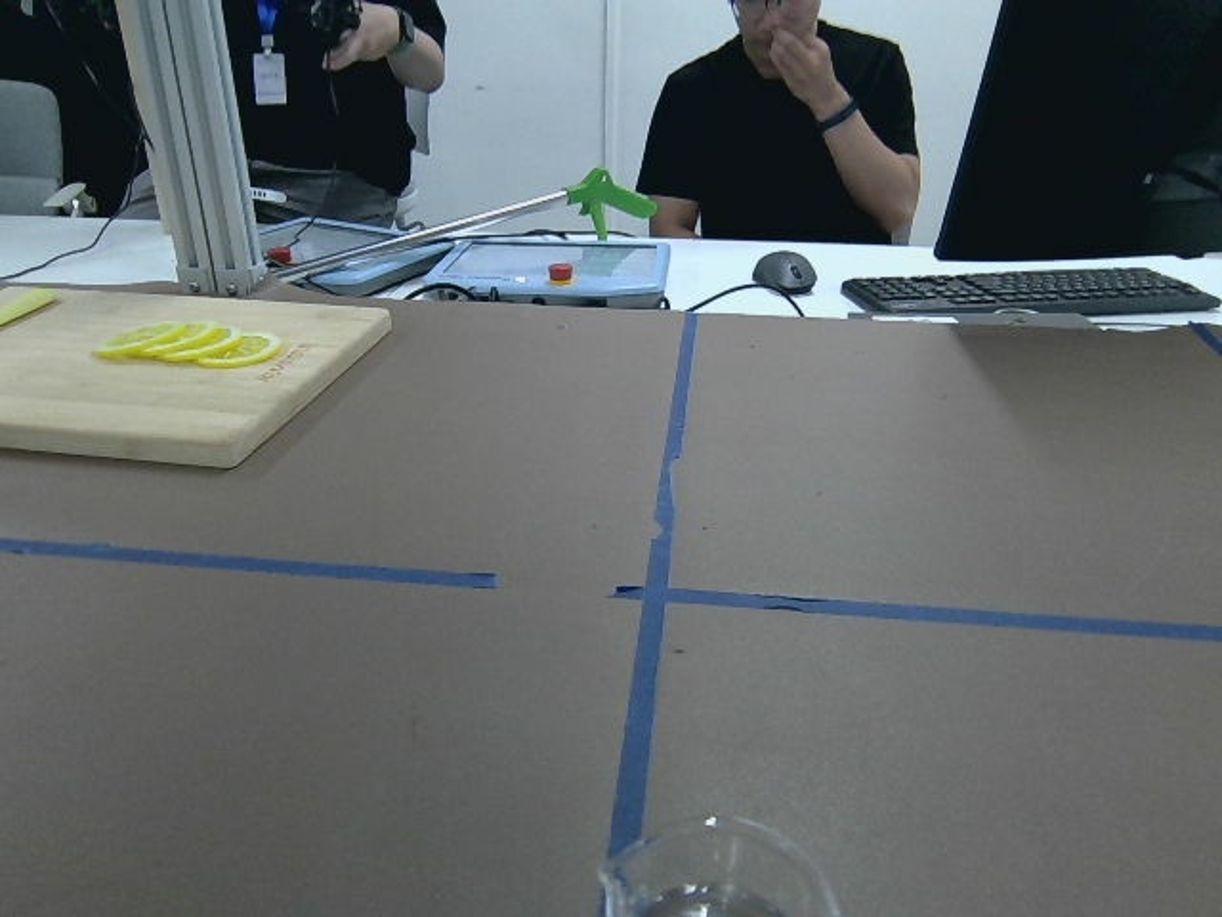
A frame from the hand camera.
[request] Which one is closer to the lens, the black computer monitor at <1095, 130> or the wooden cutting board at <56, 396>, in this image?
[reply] wooden cutting board
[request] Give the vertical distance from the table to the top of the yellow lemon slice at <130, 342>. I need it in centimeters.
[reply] 3.1
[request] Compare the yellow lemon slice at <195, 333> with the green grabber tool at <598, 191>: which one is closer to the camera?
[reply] yellow lemon slice
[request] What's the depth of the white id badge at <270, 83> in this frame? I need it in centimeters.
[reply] 159.5
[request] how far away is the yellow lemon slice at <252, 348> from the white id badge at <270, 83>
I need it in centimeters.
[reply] 122.8
